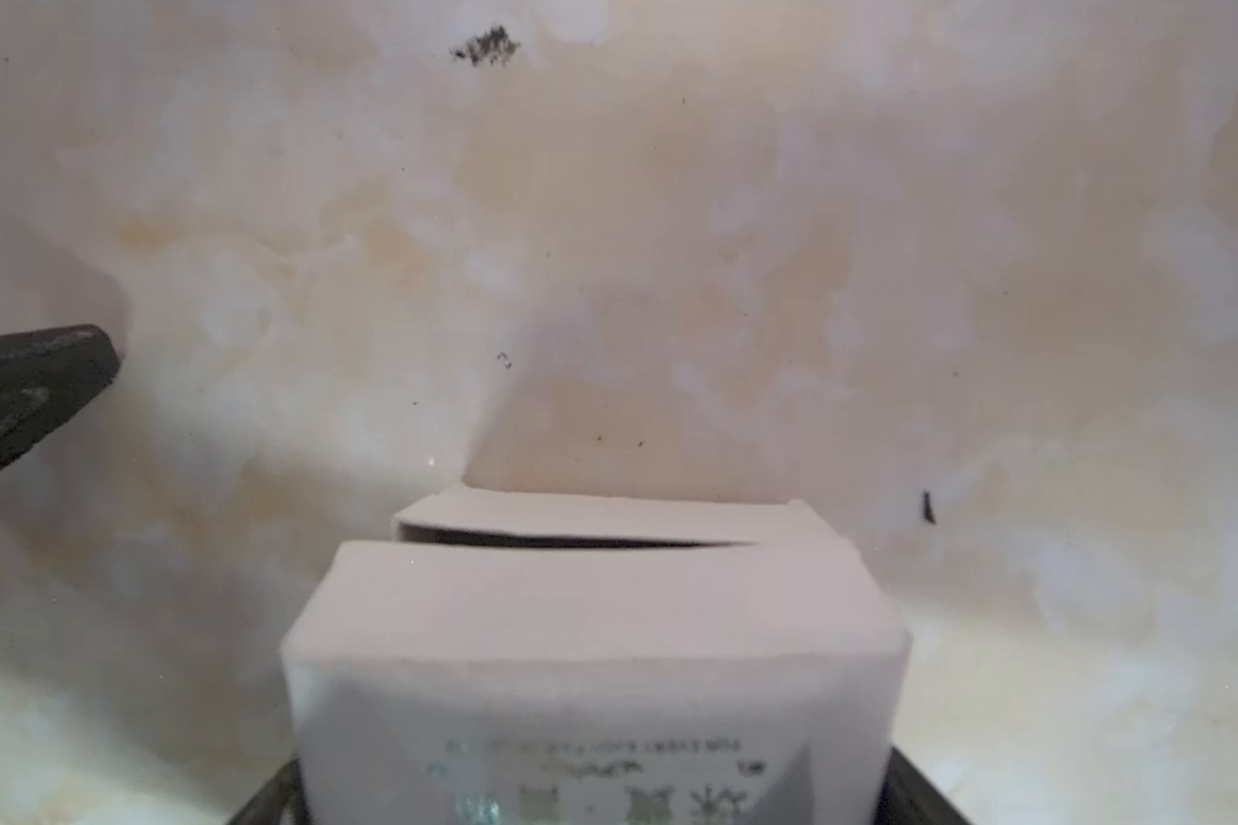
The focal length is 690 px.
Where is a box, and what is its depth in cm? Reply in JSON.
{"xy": [571, 664], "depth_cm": 7.8}
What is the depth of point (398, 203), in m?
0.144
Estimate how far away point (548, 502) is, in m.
0.141
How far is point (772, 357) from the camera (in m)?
0.138
